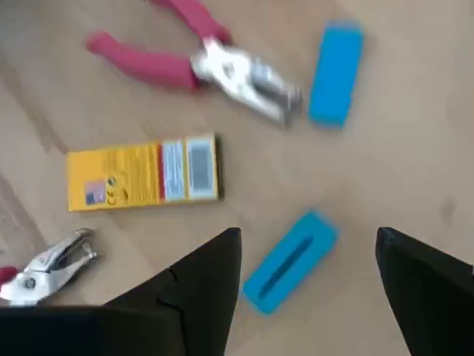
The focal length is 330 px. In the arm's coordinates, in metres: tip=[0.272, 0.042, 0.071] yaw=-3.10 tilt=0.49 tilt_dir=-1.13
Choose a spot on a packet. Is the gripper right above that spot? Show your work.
Packet: pixel (144, 173)
Going straight down, the gripper lands at: (323, 229)
Gap right in the image ≈ -0.104 m
Gap up in the image ≈ 0.030 m
Image right, in the arm's axes = (cos(yaw), sin(yaw)) = (cos(-3.10), sin(-3.10)) = (-0.999, -0.042)
Image up, in the arm's axes = (-sin(yaw), cos(yaw)) = (0.042, -0.999)
Move = gap right · image right + gap up · image up = -0.104 · (-0.999, -0.042) + 0.030 · (0.042, -0.999) = (0.105, -0.026) m
Goal = tip + move = (0.272, 0.042) + (0.105, -0.026) = (0.377, 0.016) m
Length of the move = √(0.105² + (-0.026)²) = 0.108 m
Lined up (within 0.02 m)? 0.108 ≥ 0.02, so no
